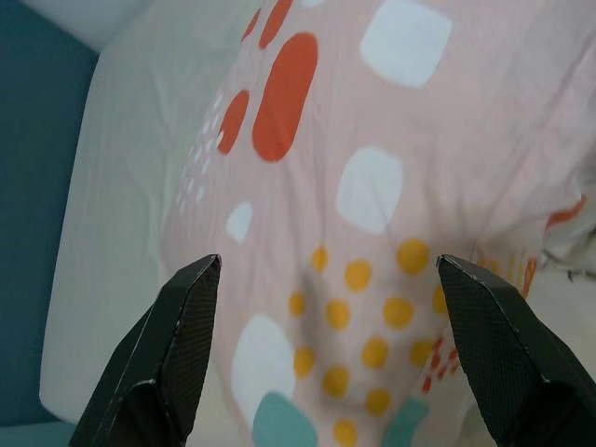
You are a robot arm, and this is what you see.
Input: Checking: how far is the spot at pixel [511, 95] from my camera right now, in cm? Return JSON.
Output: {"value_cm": 15.3}
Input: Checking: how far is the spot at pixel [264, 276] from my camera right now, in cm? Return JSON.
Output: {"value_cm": 18.6}
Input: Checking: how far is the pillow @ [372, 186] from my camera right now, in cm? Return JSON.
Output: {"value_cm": 16.6}
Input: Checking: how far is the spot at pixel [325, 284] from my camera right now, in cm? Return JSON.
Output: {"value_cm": 16.6}
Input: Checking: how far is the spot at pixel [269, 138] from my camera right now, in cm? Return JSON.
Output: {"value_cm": 21.0}
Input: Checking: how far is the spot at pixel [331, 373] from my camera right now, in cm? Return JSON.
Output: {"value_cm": 16.1}
